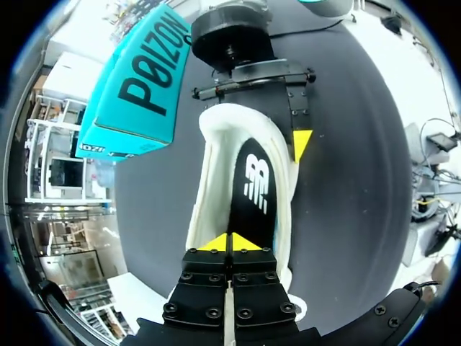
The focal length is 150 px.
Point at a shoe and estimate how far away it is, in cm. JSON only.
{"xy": [248, 178], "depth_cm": 16.5}
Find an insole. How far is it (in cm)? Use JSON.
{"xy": [253, 205], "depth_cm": 15.7}
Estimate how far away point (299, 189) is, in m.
0.173
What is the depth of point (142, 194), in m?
0.310
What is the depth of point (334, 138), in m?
0.155
